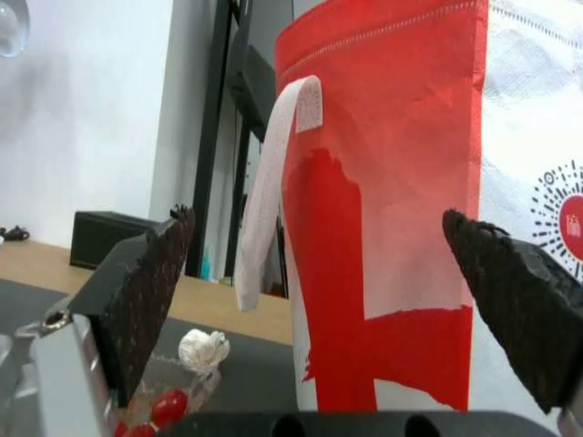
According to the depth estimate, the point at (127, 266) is 84 mm from the camera.
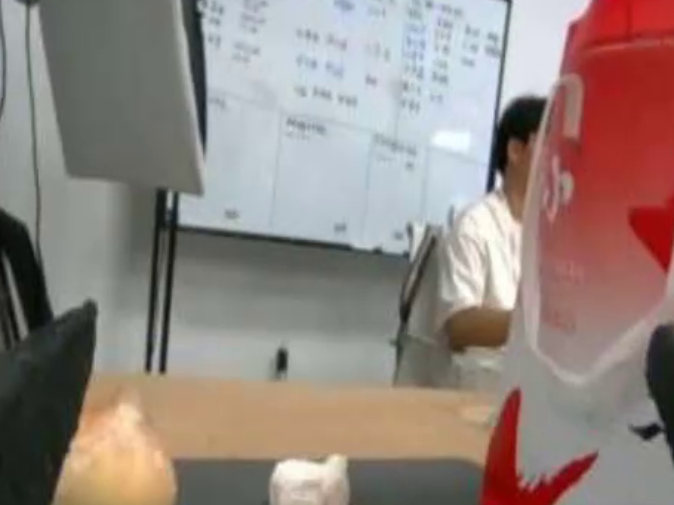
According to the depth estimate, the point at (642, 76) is 375 mm from the camera.
